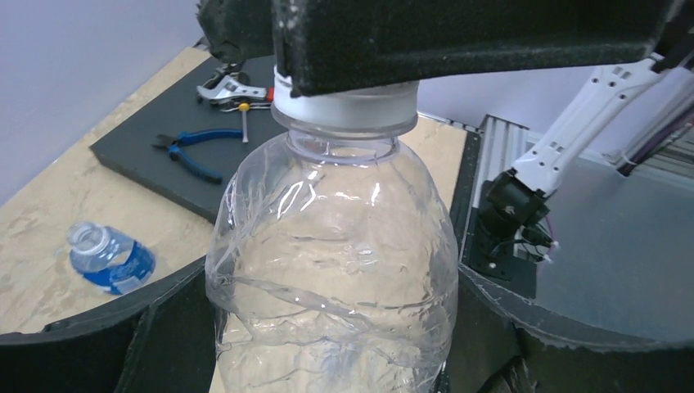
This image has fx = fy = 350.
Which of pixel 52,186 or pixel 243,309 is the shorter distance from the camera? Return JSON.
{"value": "pixel 243,309"}
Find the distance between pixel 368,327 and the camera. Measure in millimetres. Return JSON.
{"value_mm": 101}
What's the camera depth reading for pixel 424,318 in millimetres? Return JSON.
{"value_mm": 104}
